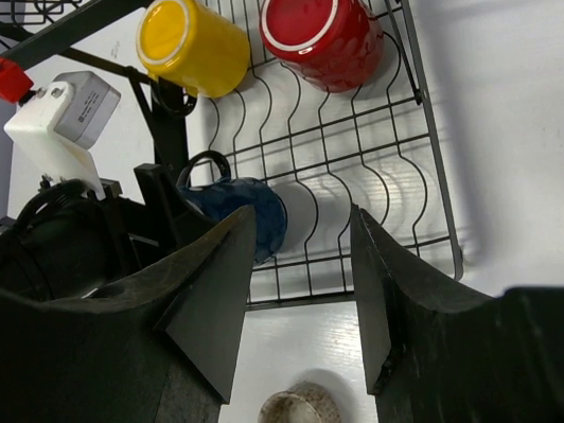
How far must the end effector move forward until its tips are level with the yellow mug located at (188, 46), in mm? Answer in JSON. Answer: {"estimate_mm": 254}
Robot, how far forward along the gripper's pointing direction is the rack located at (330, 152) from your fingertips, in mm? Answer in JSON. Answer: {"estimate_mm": 201}
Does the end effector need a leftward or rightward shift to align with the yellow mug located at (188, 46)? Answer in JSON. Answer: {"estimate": "left"}
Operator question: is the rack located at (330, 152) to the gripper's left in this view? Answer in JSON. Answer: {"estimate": false}
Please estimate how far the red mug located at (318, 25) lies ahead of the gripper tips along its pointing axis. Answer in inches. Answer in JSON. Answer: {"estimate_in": 8.2}
